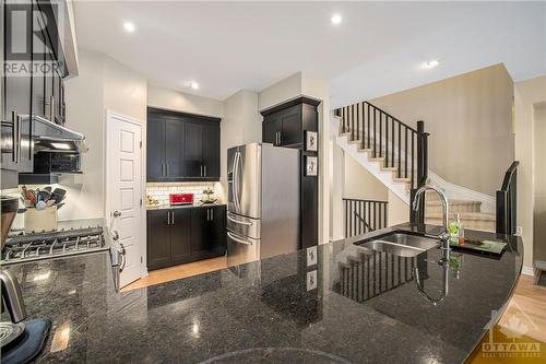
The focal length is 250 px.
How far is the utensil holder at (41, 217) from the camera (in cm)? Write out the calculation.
Edge pixels: (24, 219), (57, 219)
True span ~ 26.2 cm
Apparent span = 57 - 24 = 33 px
Depth = focal length * true span / apparent span = 250 * 26.2 / 33 = 198.5 cm
